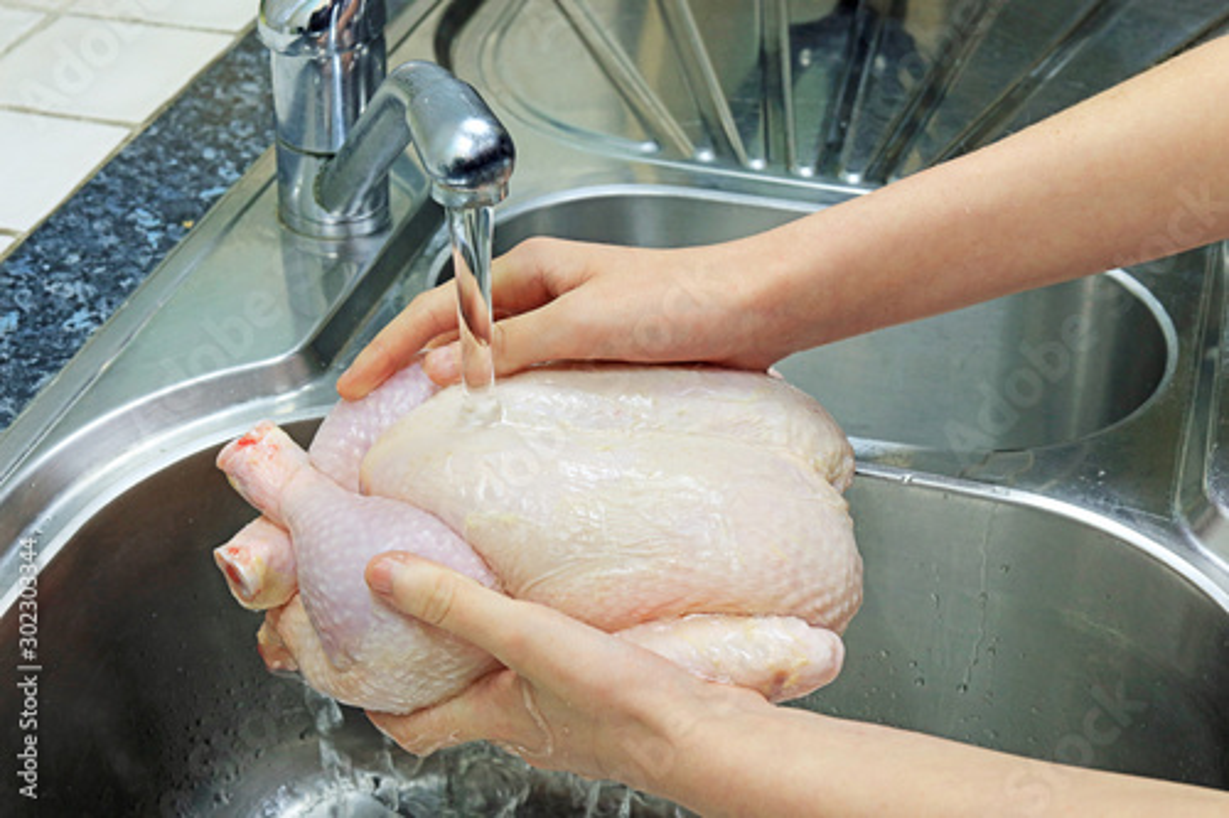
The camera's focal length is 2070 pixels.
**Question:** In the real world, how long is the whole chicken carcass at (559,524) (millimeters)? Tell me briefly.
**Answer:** 270 mm, roughly.

